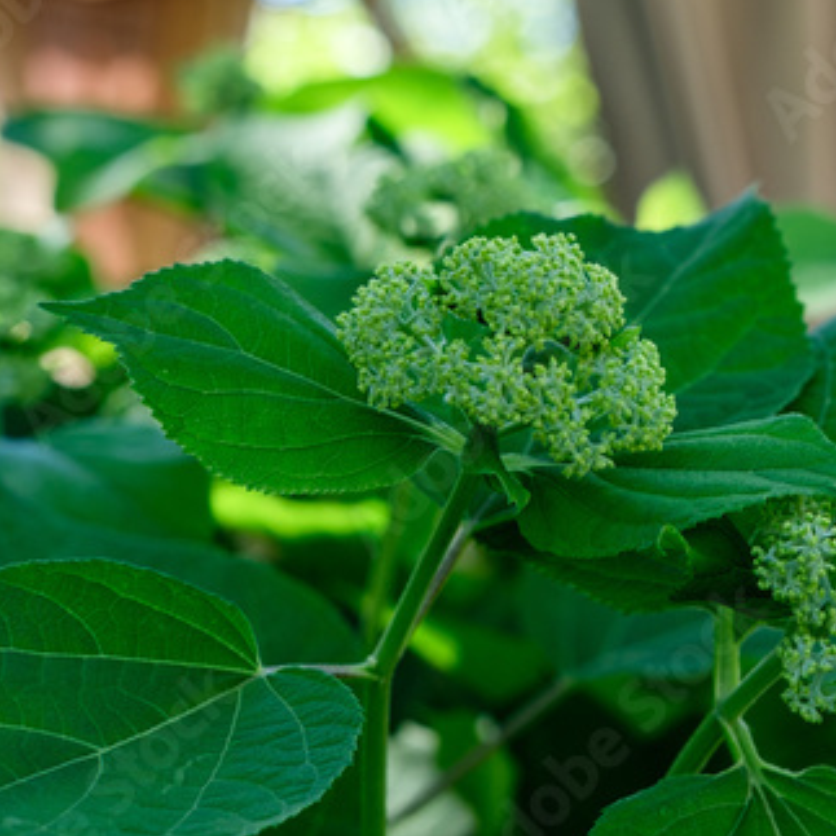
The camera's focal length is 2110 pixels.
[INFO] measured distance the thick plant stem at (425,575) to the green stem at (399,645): 1.8 centimeters
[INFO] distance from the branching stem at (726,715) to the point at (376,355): 11.6 centimeters
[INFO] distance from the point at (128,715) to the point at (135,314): 8.7 centimeters
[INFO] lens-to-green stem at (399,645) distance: 47.3 centimeters
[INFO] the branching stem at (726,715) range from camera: 47.9 centimeters
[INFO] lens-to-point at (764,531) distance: 45.3 centimeters
